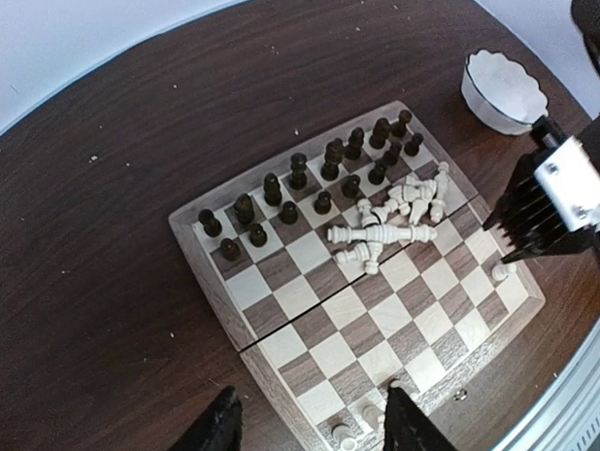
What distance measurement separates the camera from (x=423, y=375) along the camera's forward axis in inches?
10.02

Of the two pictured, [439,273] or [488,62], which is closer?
[439,273]

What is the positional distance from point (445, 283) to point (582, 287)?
0.23m

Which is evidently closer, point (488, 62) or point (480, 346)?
point (480, 346)

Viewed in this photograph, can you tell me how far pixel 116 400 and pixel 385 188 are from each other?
0.34 m

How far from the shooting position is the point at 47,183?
33.4 cm

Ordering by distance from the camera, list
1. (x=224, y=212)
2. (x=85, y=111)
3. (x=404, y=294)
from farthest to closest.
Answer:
(x=85, y=111), (x=224, y=212), (x=404, y=294)

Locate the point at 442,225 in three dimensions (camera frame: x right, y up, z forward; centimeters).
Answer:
(14.0, 0.1, 30.2)

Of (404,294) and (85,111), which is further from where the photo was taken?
(85,111)

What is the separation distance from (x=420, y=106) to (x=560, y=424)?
1.432 feet

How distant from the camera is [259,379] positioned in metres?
0.25

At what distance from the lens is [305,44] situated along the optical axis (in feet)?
1.36

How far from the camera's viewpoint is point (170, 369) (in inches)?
10.72

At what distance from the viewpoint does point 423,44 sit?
43.0 centimetres

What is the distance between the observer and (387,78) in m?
0.40

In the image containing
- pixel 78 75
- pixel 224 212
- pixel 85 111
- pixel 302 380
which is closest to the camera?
pixel 302 380

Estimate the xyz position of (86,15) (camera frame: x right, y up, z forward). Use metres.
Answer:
(-0.312, 0.307, 0.342)

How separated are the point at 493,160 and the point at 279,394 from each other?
14.33 inches

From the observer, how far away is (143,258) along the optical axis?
30.8cm

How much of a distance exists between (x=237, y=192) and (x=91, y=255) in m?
0.18

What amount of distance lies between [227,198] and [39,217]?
0.26m

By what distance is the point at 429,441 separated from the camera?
0.06 metres

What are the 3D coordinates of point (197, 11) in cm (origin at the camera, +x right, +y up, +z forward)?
(-17.2, 35.5, 44.8)
